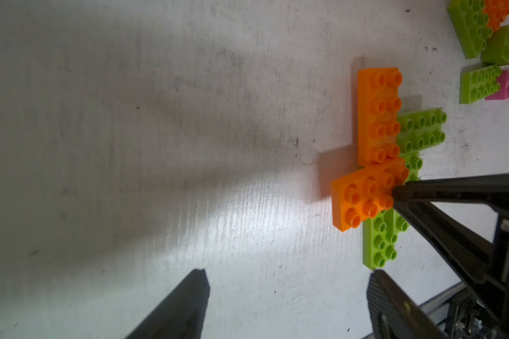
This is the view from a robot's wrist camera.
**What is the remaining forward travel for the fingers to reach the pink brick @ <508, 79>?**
199 mm

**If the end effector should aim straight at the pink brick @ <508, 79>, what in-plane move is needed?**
right by 251 mm and up by 48 mm

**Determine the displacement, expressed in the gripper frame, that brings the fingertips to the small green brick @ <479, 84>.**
right by 208 mm, up by 44 mm and forward by 184 mm

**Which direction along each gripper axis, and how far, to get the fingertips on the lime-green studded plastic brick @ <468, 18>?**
right by 168 mm, up by 102 mm and forward by 174 mm

